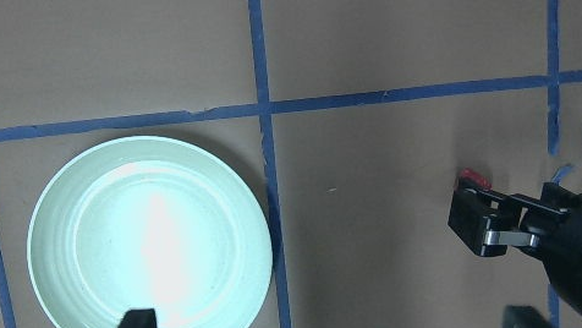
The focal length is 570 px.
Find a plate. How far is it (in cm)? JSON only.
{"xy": [146, 223], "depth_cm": 47.5}
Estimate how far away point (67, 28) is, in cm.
44.9
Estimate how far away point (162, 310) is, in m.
0.489
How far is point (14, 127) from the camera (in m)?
0.462
